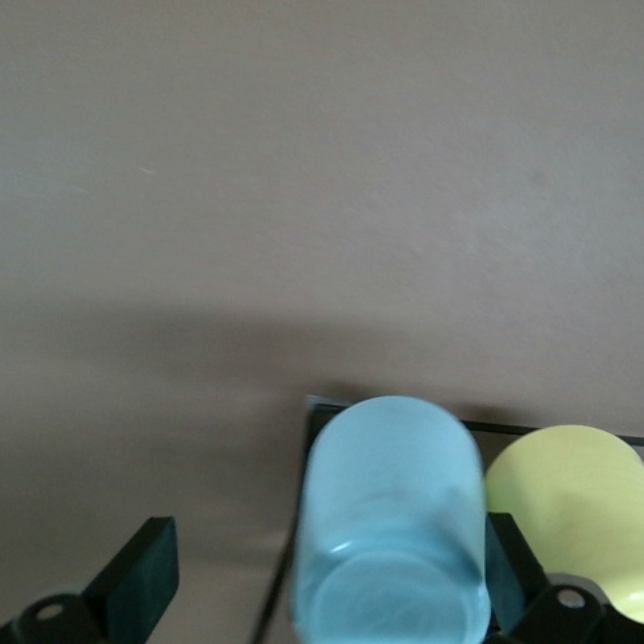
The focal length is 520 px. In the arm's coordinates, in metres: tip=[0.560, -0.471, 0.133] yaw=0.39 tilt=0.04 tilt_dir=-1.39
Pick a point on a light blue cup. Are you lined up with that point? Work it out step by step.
Light blue cup: pixel (391, 535)
Going straight down, the gripper lands at: (333, 524)
Error right in the image ≈ 0.017 m
Error up in the image ≈ 0.003 m
Image right, in the arm's axes = (cos(yaw), sin(yaw)) = (cos(0.39), sin(0.39)) = (0.925, 0.380)
Image up, in the arm's axes = (-sin(yaw), cos(yaw)) = (-0.380, 0.925)
Move = error right · image right + error up · image up = 0.017 · (0.925, 0.380) + 0.003 · (-0.380, 0.925) = (0.015, 0.009) m
Goal = tip + move = (0.560, -0.471) + (0.015, 0.009) = (0.575, -0.462) m
Distance to move = √(0.015² + 0.009²) = 0.017 m
Lined up (within 0.02 m)? 0.017 < 0.02, so yes
